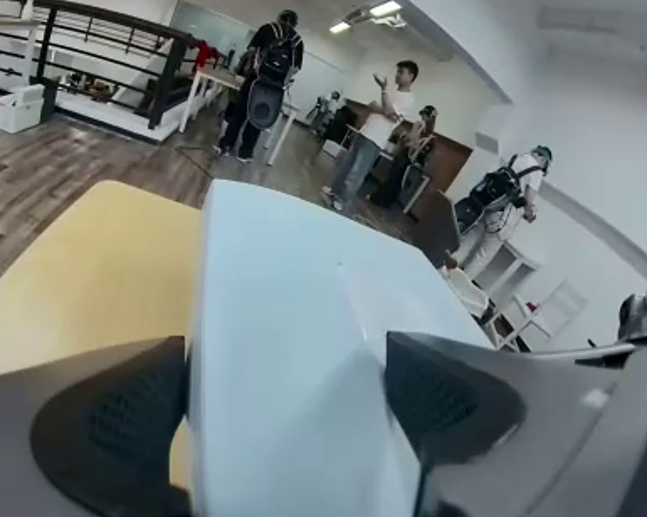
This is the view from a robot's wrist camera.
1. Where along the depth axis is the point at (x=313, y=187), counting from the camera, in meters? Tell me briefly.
Relative to the camera, the point at (x=313, y=187) sits at a depth of 3.150 meters.
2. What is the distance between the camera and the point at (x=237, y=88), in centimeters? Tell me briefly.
The camera sees the point at (x=237, y=88) at a depth of 221.0 centimeters.
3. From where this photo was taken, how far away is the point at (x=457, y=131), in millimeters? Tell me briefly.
The distance from the camera to the point at (x=457, y=131) is 3761 millimeters.
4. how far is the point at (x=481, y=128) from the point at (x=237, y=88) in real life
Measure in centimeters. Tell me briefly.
Straight-line distance, the point at (x=237, y=88) to the point at (x=481, y=128): 323.7 centimeters.
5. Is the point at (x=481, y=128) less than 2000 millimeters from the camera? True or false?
false
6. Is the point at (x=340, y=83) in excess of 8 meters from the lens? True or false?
false
